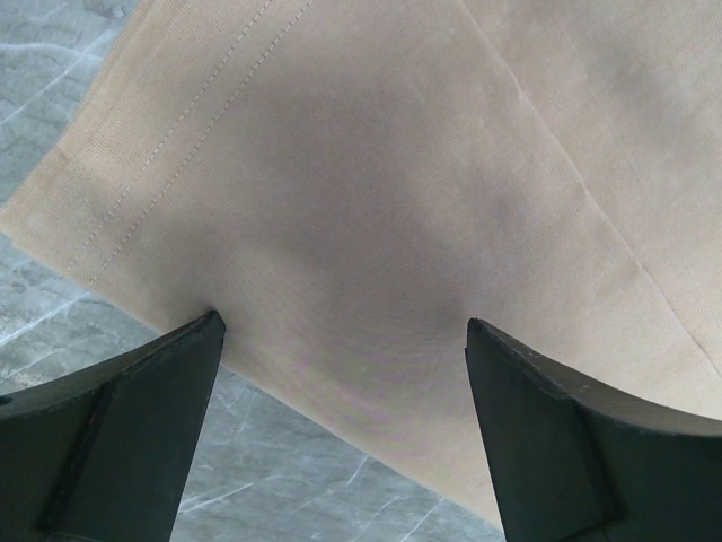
Which is farther away in this picture, the spot at pixel <225, 98> or the spot at pixel <267, 358>? Format: JSON -> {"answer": "spot at pixel <267, 358>"}
I want to know how far the spot at pixel <695, 287> is from the camera. Use centimeters. Format: JSON -> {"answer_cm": 15.9}
Depth to the spot at pixel <70, 153>, please. Use centimeters. Format: JSON -> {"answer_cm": 12.4}
